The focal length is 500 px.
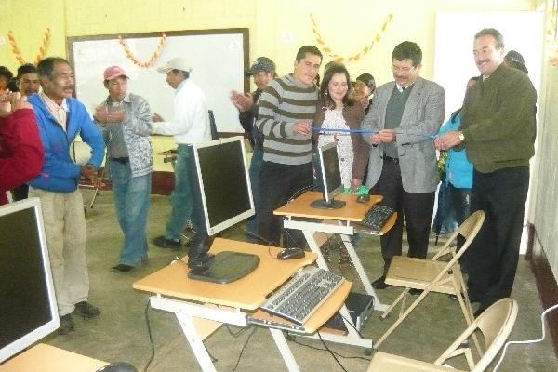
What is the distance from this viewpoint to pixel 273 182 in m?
3.32

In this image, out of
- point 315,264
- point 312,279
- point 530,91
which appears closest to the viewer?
point 312,279

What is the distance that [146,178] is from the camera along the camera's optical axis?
375 cm

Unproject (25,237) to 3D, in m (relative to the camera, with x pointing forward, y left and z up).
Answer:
(1.22, 0.62, -0.13)

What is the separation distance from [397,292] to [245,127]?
77.9 inches

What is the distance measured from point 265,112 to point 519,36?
2649 millimetres

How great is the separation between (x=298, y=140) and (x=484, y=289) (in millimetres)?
1485

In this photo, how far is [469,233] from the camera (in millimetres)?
2393

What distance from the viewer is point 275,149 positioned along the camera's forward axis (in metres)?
3.29

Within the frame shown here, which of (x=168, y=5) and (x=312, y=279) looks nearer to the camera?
(x=312, y=279)

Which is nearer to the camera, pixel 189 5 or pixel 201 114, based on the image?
pixel 201 114

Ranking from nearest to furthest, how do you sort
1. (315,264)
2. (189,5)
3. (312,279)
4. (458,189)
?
(312,279), (315,264), (458,189), (189,5)

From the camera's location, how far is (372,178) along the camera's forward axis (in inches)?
131

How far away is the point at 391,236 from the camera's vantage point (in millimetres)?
3471

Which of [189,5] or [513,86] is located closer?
[513,86]

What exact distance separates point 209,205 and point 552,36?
125 inches

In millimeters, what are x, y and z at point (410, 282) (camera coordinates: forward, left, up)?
(2533, -670, -490)

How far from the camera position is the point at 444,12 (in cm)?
475

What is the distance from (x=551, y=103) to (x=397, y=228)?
1.57 m

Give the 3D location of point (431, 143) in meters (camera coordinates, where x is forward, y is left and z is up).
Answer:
(3.17, -0.97, 0.27)

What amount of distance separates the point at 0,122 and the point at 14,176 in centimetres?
25

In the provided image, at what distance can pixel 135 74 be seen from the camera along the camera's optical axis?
6.41 metres

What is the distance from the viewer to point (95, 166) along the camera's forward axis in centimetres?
297
